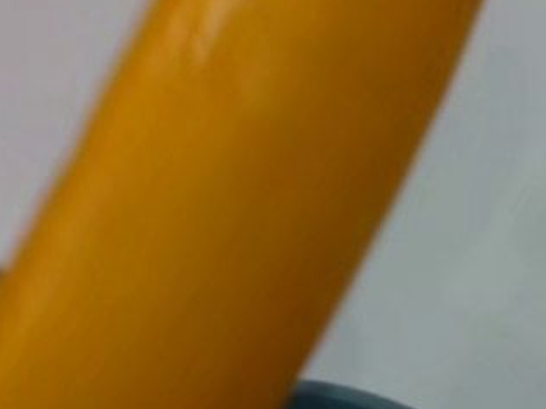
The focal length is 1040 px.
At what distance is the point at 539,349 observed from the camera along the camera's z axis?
0.350 m

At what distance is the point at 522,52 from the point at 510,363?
168 millimetres

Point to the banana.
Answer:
[260, 188]

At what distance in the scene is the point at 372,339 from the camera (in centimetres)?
38.5

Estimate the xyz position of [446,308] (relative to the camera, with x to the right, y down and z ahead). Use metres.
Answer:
(0.064, 0.038, 0.380)

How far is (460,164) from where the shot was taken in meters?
0.430

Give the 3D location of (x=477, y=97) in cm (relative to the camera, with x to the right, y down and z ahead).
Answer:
(8.9, -4.7, 45.4)

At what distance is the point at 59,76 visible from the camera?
0.612m

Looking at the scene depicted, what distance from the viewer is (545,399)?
0.336m

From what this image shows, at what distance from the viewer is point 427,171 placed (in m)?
0.436

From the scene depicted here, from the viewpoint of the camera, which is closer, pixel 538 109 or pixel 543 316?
pixel 543 316

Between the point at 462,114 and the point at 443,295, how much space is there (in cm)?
10.0

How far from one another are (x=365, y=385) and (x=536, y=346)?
6.3 centimetres

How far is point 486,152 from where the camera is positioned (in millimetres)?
428

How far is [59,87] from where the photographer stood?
0.605 m

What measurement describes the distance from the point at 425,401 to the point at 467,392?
15mm
